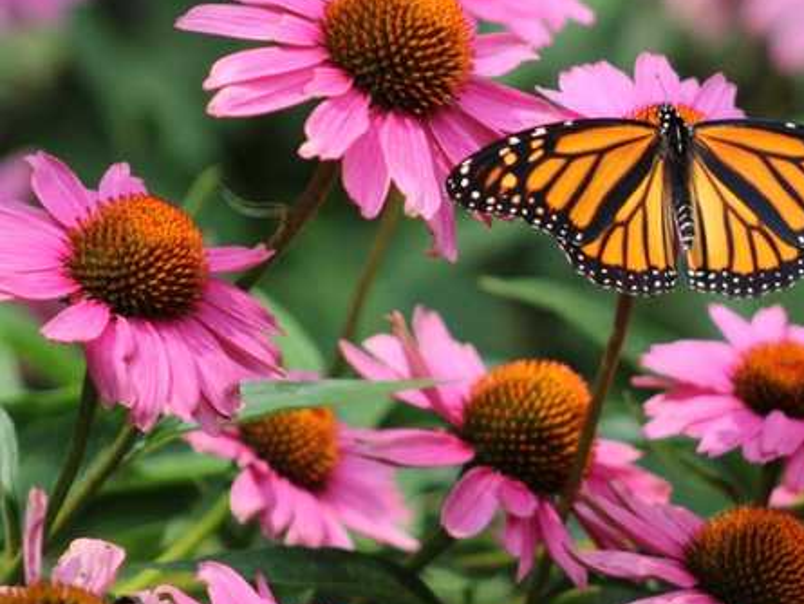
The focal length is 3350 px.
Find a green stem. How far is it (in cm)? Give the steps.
Position in the image: (598, 400)
Endpoints: (562, 519), (627, 293)
Apparent size = √((627 - 562)² + (519 - 293)²) = 235 px
Actual size ≈ 4.5 cm
Distance = focal length × actual size / apparent size = 3350 × 4.5 / 235 = 64.1 cm
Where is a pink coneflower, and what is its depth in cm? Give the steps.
Position in the image: (371, 75)
Endpoints: (201, 6), (530, 125)
Apparent size = √((530 - 201)² + (125 - 6)²) = 350 px
Actual size ≈ 6.7 cm
Distance = focal length × actual size / apparent size = 3350 × 6.7 / 350 = 64.1 cm
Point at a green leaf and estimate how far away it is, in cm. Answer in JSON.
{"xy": [367, 588], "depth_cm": 62.6}
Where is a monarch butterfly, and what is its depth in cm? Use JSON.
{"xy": [689, 198], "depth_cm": 68.8}
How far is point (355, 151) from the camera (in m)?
0.636
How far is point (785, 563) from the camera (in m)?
0.631
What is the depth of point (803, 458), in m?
0.668
